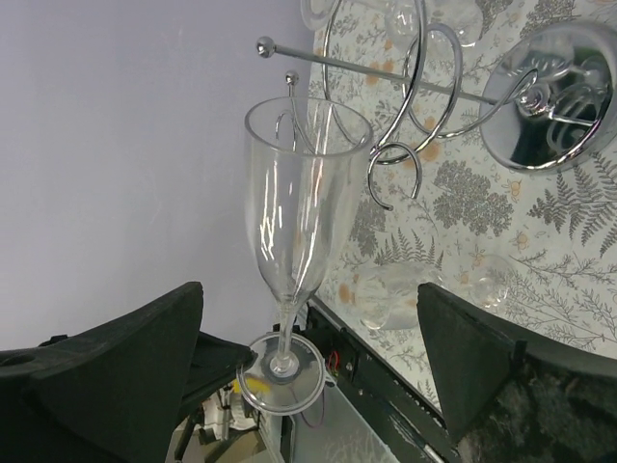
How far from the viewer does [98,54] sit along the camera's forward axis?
0.72 meters

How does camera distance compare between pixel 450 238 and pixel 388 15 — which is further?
pixel 450 238

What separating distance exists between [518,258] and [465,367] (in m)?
0.37

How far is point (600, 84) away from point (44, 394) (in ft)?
1.42

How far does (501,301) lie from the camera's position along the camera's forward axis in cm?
43.9

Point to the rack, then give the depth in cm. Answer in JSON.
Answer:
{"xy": [544, 92], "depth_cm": 36.6}

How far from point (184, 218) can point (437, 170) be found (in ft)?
1.96

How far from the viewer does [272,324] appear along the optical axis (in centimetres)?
109.1

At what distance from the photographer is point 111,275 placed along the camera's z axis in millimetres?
851

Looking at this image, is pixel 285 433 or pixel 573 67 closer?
pixel 573 67

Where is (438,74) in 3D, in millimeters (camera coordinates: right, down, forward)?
(174, -222, 517)

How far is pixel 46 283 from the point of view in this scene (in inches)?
31.35

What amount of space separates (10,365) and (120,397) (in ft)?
0.08

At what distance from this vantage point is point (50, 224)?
767 millimetres

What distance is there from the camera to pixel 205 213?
904 mm

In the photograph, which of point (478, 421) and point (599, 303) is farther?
point (599, 303)

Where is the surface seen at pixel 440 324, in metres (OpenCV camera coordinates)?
(0.040, 0.028, 0.118)

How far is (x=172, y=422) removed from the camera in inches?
4.45
